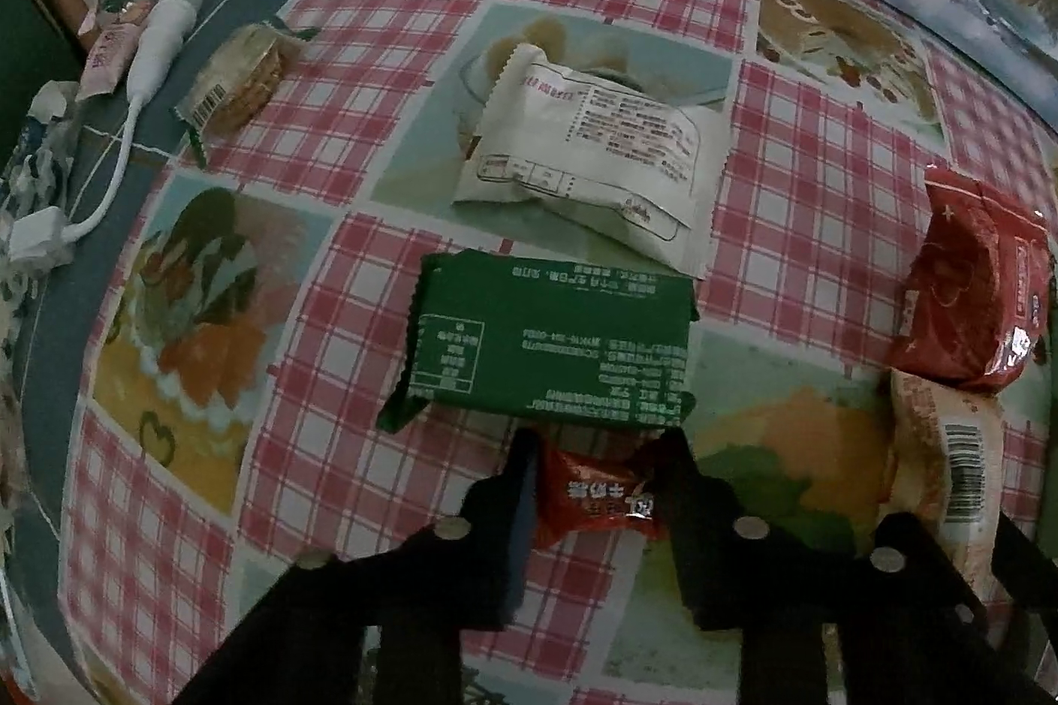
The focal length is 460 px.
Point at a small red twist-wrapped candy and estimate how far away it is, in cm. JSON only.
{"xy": [582, 495], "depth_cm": 11.1}
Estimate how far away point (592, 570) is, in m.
0.120
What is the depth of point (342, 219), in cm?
14.3
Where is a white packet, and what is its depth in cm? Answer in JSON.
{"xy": [628, 166], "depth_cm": 13.6}
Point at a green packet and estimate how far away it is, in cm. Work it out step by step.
Pixel: (507, 335)
Edge pixels: (406, 341), (688, 337)
Size in the image = sqrt((688 - 406)**2 + (341 - 337)**2) = 282 px
Actual size ~ 7.2 cm
Depth = focal length * actual size / size in the image = 460 * 7.2 / 282 = 11.7 cm
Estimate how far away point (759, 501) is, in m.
0.129
